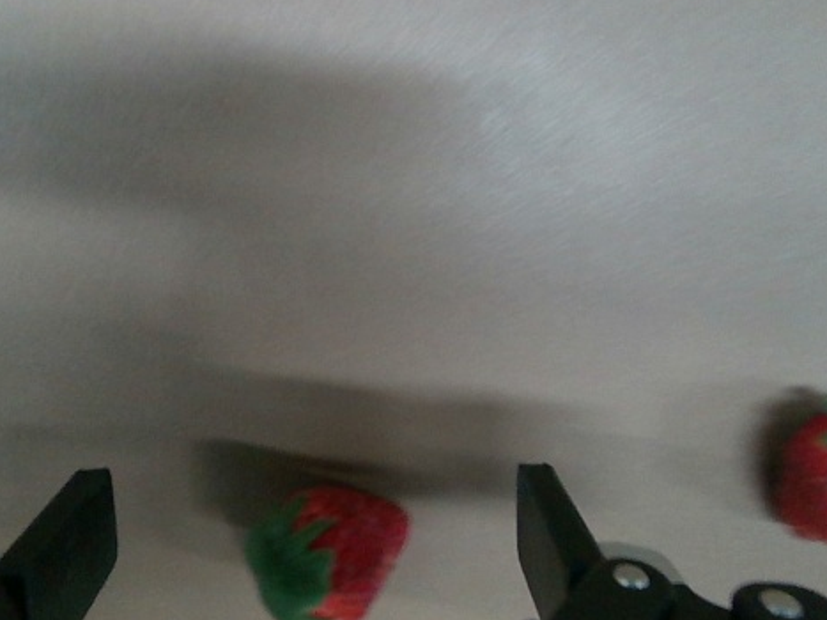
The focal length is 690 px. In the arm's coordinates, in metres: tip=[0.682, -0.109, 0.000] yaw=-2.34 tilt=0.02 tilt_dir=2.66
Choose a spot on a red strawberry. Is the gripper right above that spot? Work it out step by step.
Red strawberry: at (319, 558)
Where the gripper would land: (317, 479)
Gap right in the picture ≈ 0.001 m
Gap up in the picture ≈ -0.011 m
Picture right, in the arm's axes = (cos(yaw), sin(yaw)) = (cos(-2.34), sin(-2.34)) = (-0.696, -0.718)
Picture up, in the arm's axes = (-sin(yaw), cos(yaw)) = (0.718, -0.696)
Move = gap right · picture right + gap up · picture up = 0.001 · (-0.696, -0.718) + (-0.011) · (0.718, -0.696) = (-0.009, 0.007) m
Target = tip + move = (0.682, -0.109) + (-0.009, 0.007) = (0.673, -0.102) m
Distance to move = √((-0.009)² + 0.007²) = 0.011 m
Lined up (within 0.02 m)? 0.011 < 0.02, so yes
